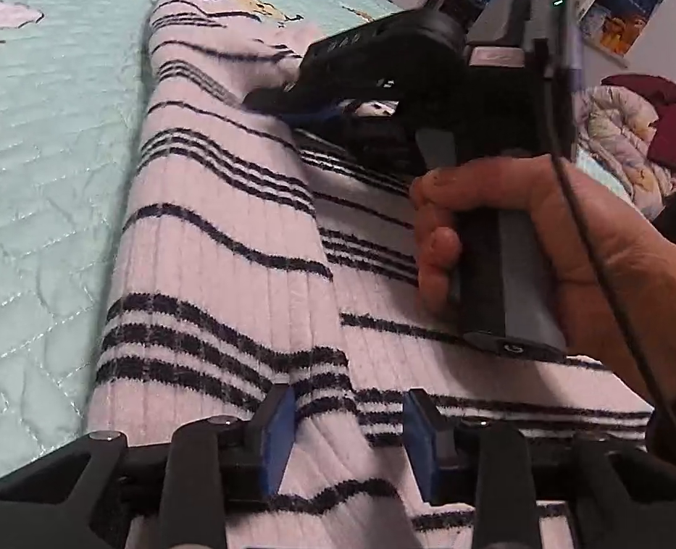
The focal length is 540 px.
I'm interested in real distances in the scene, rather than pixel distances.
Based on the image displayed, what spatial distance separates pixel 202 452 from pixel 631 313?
0.518 feet

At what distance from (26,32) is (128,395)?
259 millimetres

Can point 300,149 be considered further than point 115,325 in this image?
Yes

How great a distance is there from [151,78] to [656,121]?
5.294 feet

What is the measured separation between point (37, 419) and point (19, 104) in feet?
0.527

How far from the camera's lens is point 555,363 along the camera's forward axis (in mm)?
250

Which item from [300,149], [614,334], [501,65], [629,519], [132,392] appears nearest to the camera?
[629,519]

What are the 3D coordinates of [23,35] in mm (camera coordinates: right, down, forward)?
(-184, -139, 253)

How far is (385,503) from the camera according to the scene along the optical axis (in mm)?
136

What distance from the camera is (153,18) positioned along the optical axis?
1.066ft

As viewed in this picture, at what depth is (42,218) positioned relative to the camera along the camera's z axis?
0.544 feet

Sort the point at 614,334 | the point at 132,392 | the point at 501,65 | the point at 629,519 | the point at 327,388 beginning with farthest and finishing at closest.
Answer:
the point at 501,65, the point at 614,334, the point at 327,388, the point at 132,392, the point at 629,519

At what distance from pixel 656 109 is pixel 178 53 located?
5.478 feet

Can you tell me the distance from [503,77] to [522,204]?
58mm

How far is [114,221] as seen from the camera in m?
0.184

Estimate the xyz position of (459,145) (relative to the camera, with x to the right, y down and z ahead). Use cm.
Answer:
(5.6, -5.9, 23.9)

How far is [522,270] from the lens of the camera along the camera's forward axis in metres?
0.192

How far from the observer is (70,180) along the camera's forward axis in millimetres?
188

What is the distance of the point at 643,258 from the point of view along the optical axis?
0.570 ft

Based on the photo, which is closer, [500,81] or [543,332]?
[543,332]

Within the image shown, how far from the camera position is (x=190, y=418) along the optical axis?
0.125 metres

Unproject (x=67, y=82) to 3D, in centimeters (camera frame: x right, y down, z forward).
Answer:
(-13.9, -9.8, 23.9)

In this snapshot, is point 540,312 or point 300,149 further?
point 300,149
